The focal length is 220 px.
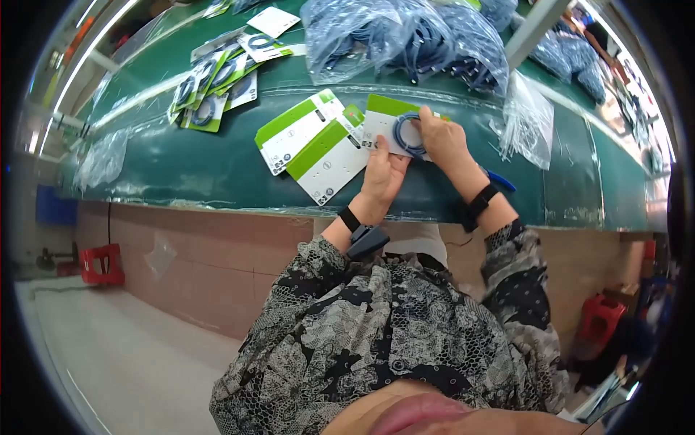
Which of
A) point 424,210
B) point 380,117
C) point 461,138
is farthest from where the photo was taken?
point 424,210

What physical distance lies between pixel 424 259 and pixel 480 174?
0.832 ft

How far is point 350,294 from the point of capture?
0.942ft

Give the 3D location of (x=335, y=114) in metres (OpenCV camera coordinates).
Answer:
(-0.021, -0.193, 0.410)

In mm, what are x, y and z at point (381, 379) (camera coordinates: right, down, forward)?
(33, 154, 161)

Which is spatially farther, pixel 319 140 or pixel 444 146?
pixel 319 140

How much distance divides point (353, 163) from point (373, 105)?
0.117 meters

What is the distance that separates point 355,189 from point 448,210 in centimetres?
19.0

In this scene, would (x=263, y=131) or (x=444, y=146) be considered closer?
(x=444, y=146)

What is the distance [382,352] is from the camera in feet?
0.639

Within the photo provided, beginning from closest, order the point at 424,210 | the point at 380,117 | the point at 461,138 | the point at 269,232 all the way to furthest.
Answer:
the point at 461,138 → the point at 380,117 → the point at 424,210 → the point at 269,232

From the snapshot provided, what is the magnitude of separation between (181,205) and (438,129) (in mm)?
595

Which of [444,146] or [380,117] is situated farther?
[380,117]

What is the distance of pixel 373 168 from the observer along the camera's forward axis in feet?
1.221

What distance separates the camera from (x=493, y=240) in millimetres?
308

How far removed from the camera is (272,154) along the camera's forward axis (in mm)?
418

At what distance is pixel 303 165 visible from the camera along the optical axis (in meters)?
0.408

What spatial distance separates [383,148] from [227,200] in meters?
0.348

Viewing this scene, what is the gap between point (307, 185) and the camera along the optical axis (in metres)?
0.419

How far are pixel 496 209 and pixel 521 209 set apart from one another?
0.594ft

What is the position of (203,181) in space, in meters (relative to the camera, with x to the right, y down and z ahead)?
(-0.343, -0.074, 0.451)

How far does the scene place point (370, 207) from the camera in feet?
1.233

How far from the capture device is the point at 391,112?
14.20 inches
